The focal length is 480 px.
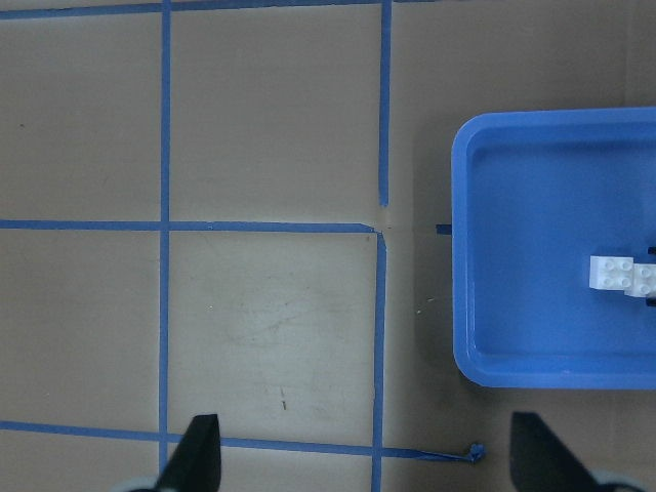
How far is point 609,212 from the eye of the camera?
476 mm

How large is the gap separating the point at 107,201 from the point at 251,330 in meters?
0.220

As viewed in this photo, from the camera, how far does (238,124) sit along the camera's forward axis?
0.519 m

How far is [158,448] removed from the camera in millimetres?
538

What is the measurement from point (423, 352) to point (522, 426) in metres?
0.373

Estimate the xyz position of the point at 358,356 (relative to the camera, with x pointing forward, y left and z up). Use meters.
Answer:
(0.510, -0.030, -0.116)

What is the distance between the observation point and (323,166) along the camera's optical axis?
0.510 metres

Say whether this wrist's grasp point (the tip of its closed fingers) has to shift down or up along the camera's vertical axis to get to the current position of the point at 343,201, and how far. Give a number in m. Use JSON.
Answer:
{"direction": "up", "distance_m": 0.107}

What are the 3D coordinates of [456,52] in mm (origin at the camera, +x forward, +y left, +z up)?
(491, -130, 202)

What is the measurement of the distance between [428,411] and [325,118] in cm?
33.0

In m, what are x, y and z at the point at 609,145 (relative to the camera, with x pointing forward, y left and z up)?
(0.473, -0.278, 0.103)

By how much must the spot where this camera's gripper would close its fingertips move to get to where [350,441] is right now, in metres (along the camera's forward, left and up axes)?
(0.352, -0.008, -0.151)

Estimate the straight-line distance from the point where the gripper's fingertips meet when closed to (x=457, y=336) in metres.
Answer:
0.326

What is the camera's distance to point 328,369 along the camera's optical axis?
20.23 inches

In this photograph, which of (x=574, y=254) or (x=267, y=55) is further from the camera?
(x=267, y=55)

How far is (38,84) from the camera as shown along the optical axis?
0.544 meters

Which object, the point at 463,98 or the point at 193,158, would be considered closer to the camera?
the point at 463,98

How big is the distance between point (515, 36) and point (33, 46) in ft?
1.751

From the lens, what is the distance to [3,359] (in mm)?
557

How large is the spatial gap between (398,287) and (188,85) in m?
0.319

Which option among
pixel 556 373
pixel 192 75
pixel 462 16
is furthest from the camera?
pixel 192 75

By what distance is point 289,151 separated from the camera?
51.4 cm

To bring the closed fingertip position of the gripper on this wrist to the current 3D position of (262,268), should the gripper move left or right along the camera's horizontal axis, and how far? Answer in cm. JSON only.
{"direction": "left", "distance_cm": 8.6}

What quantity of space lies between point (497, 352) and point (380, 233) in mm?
172

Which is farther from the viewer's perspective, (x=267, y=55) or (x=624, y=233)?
(x=267, y=55)

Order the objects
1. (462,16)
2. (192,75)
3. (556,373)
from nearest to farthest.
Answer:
(556,373), (462,16), (192,75)

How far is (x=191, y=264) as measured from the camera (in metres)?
0.529
